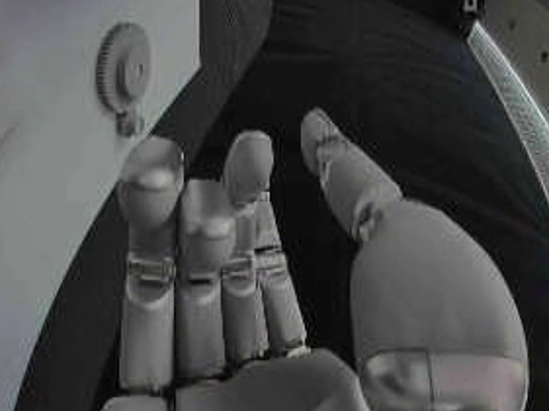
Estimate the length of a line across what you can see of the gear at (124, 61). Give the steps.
Actual span ≈ 5.9 cm
Edges: (124, 26), (124, 114)
Apparent span = 114 - 26 = 88 px
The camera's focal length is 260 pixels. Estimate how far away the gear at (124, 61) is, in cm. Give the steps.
Distance from the camera = focal length · actual span / apparent span = 260 · 5.9 / 88 = 17.4 cm
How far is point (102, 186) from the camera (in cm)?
19.3
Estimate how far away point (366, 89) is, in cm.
128.2
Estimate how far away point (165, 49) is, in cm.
23.8
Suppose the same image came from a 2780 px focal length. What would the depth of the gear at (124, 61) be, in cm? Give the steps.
Distance from the camera = focal length · actual span / apparent span = 2780 · 5.9 / 88 = 186.4 cm
